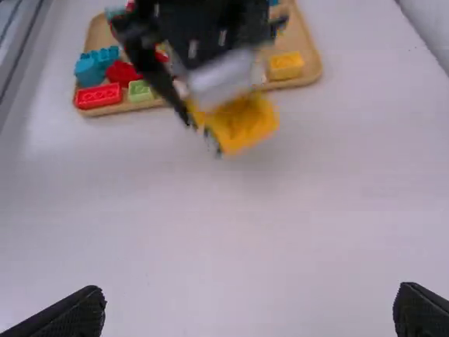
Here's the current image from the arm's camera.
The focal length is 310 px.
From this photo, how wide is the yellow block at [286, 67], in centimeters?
5.5 cm
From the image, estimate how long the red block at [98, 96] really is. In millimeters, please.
70 mm
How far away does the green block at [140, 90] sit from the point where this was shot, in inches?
17.2 in
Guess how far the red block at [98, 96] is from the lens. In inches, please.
17.6 in
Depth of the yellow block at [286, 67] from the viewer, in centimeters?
44.0 cm
